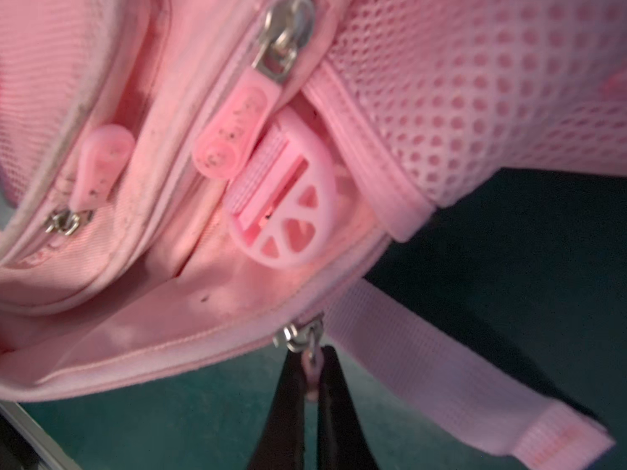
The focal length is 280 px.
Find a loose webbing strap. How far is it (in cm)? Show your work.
Location: (464, 380)
Opposite edges: (440, 427), (482, 357)
Size in the image = √((482 − 440)² + (427 − 357)²) = 82 px
Physical size ≈ 2.9 cm
Depth = focal length × physical size / size in the image = 280 × 2.9 / 82 = 9.9 cm
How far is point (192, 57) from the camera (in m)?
0.064
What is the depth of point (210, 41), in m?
0.062
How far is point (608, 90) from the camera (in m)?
0.059
